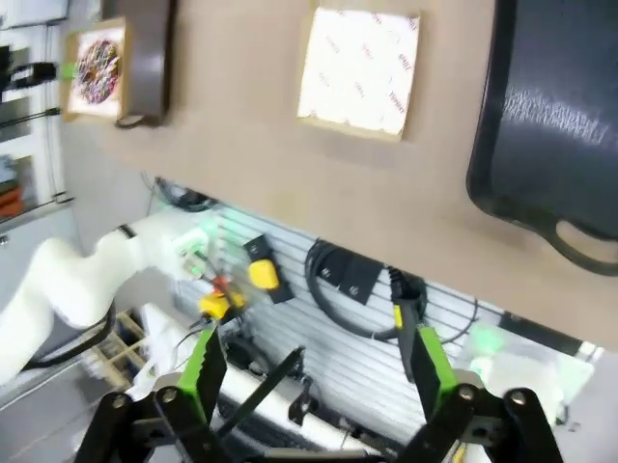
Pixel <599, 242> is how far from the camera? Use a full sentence. The distance between the lens and pixel <599, 242> is 0.266 m.
As seen in the photo, which lies farther from the camera: pixel <379, 22> or pixel <73, 113>? Use a full sentence. Measured from the camera, the farther of pixel <379, 22> and pixel <73, 113> is pixel <73, 113>.
I want to know how far pixel <257, 59> is from the camera. Use a full sentence. Looking through the camera, pixel <257, 59> is about 0.413 m away.
Find the distance between pixel <272, 375> and the camera. Use a full sentence. Seen from the camera, pixel <272, 375> lies at a depth of 0.613 m.
What's the z-distance of pixel <569, 264> from the camera? Use a full sentence. The camera sees pixel <569, 264> at a depth of 0.296 m.
In this image, is pixel <374, 290> over 0.4 m away from the camera? True or false? true
